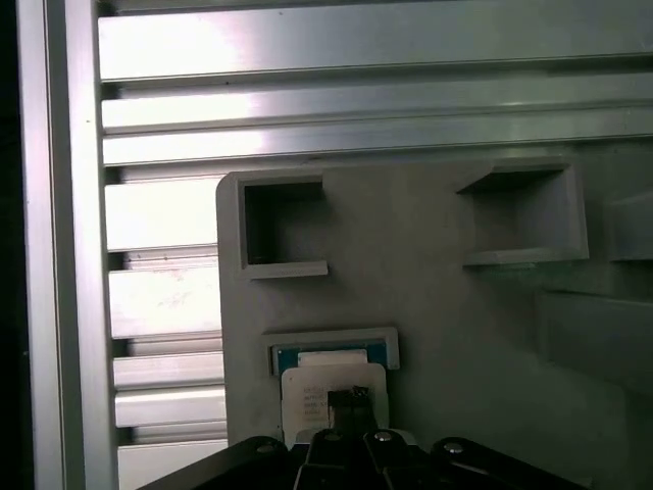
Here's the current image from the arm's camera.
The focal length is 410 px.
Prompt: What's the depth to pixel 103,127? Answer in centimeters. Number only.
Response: 18.9

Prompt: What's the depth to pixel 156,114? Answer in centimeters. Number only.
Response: 18.9

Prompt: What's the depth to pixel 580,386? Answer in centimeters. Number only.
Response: 18.1

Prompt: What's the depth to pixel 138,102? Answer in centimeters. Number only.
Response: 18.9

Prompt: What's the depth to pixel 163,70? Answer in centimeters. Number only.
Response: 18.9

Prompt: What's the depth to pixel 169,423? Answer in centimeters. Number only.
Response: 18.4

